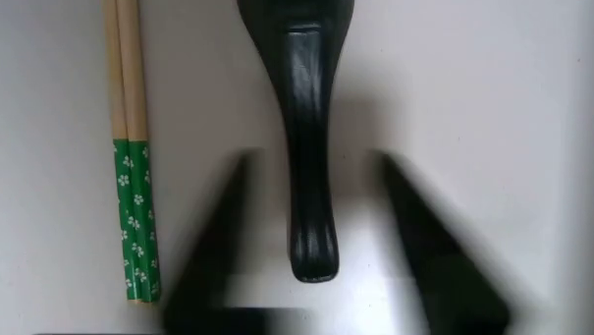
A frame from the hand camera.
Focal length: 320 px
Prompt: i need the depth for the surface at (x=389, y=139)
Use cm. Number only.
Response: 14.1

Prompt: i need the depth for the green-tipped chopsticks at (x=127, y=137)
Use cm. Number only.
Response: 13.2

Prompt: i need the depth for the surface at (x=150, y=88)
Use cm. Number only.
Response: 13.4

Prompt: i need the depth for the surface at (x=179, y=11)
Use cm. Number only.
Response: 12.9

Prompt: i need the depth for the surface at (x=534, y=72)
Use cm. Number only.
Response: 13.5

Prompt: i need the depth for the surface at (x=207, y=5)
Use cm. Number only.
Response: 12.9

